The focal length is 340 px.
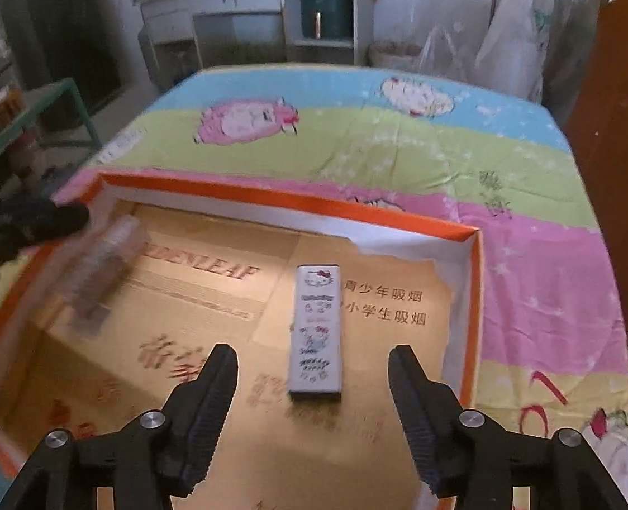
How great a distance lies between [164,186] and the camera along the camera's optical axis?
0.791 feet

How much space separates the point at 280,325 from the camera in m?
0.185

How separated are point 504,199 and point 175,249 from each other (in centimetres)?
25.5

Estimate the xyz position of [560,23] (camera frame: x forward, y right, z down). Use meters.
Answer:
(0.826, 0.926, -0.883)

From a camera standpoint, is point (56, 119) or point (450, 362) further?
point (56, 119)

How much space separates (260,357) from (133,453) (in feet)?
0.374

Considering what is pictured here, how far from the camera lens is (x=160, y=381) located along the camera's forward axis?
16.5 centimetres

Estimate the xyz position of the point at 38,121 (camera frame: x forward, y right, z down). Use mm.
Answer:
(1794, -2026, -998)

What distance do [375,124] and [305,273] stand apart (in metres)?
0.201

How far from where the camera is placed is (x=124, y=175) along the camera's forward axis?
0.810ft

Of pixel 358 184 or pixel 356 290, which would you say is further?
pixel 358 184

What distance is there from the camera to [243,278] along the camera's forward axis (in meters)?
0.209

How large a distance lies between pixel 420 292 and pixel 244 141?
0.226 meters

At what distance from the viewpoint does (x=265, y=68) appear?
1.493 feet

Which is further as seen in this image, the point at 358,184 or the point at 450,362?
the point at 358,184

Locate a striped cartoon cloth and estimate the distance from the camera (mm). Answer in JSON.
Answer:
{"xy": [378, 148], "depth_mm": 295}

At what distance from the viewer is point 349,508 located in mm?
124

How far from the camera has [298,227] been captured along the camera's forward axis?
22.8 centimetres
